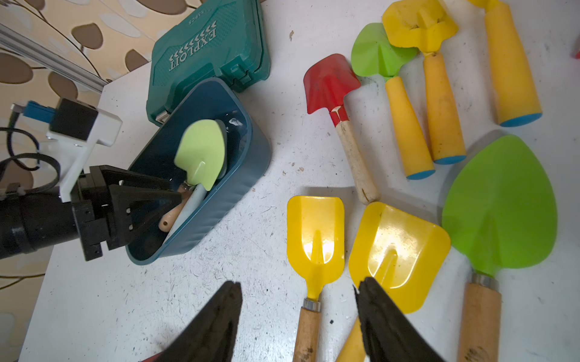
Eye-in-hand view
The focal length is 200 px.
[request] State the lateral offset of the bright green shovel located at (500,217) with respect to the gripper tips. Give it in cm.
[reply] 17.2 cm right
[request] Right or left: which way to slide the gripper toward the wooden handle located at (482,299)?
[reply] right
[request] How much does the wrist need to advance for the fingertips to be even with the wooden handle located at (482,299), in cm?
[reply] 3.7 cm
[request] How far should the end effector advance along its axis to be level with the bright green shovel located at (500,217), in cm?
[reply] 7.7 cm
